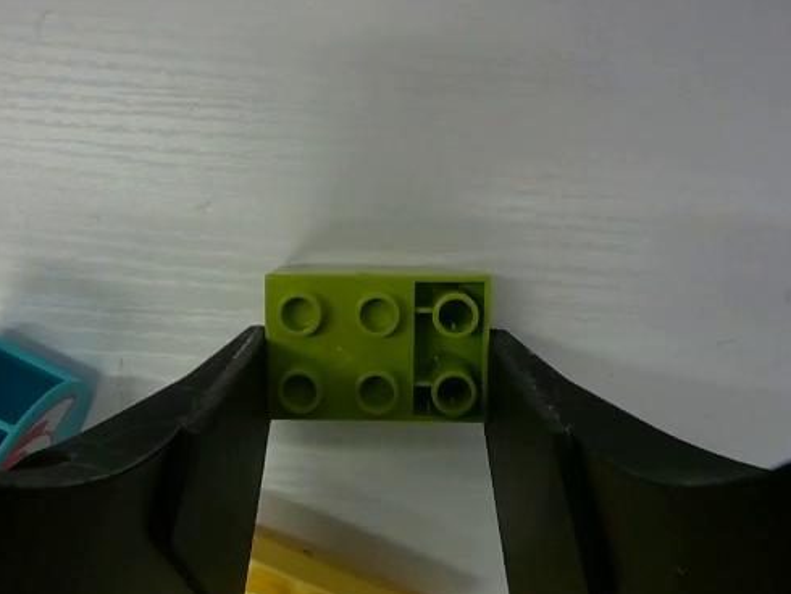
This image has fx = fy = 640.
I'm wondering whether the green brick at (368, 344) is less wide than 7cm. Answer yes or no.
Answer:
yes
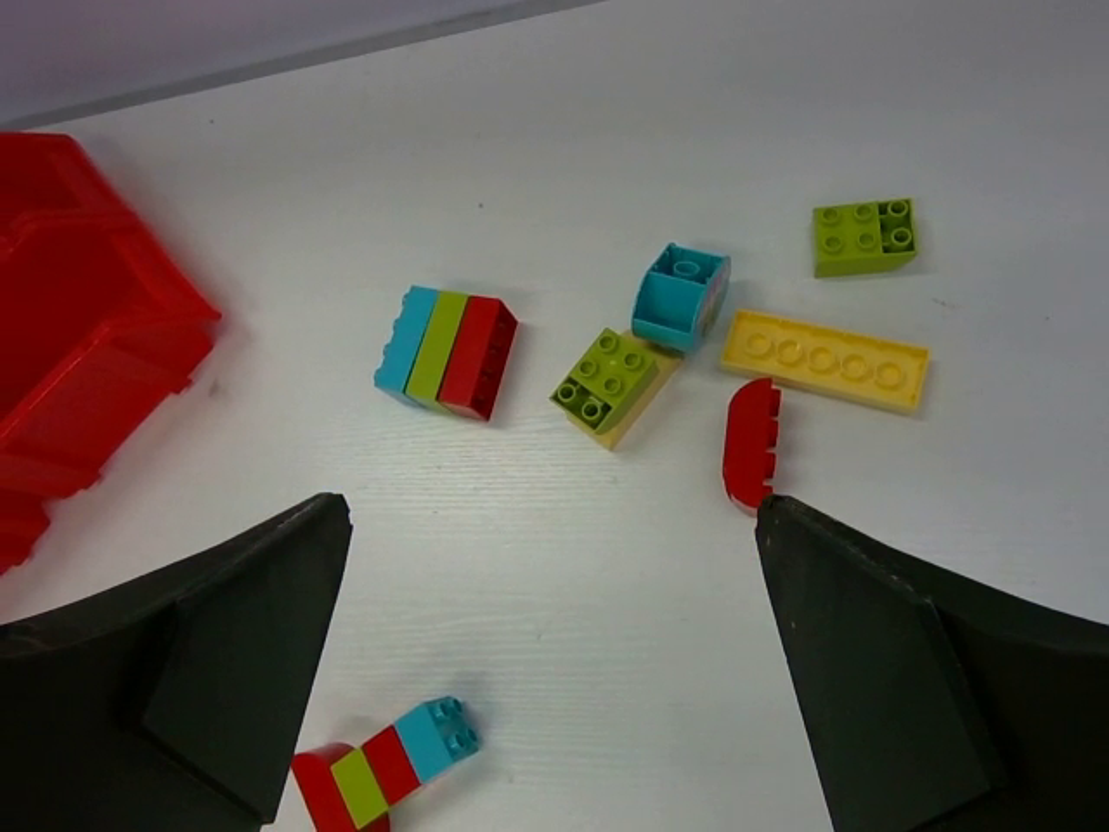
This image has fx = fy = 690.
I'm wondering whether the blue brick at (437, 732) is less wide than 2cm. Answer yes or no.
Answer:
no
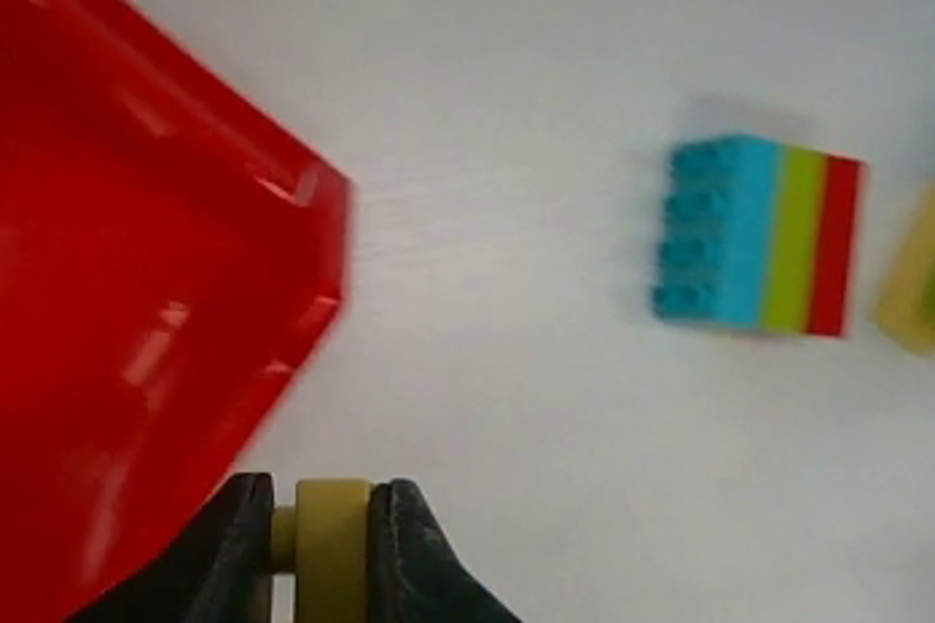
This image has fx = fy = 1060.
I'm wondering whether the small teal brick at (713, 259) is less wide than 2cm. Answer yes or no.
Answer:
no
